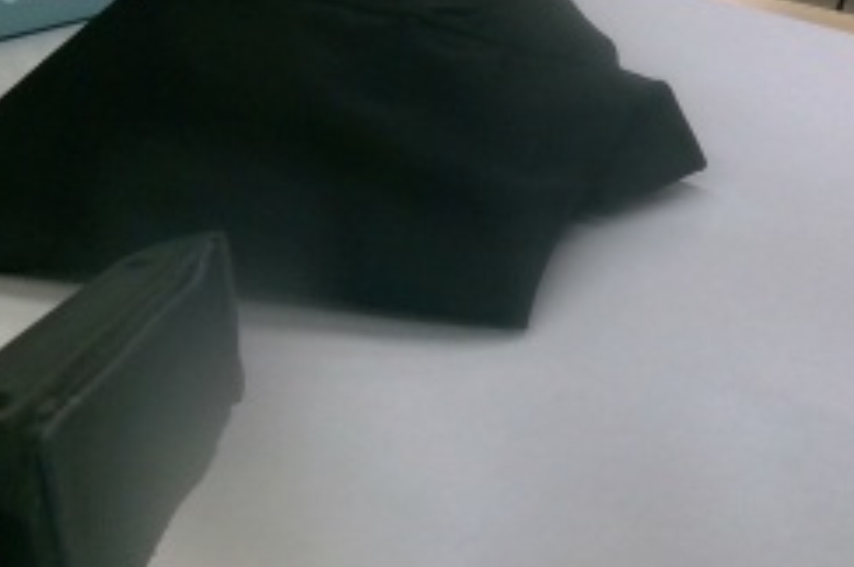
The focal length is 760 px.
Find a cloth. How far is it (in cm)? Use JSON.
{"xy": [313, 124], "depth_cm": 24.6}
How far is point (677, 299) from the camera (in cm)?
23.2
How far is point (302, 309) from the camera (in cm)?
22.5
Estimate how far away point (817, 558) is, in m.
0.161
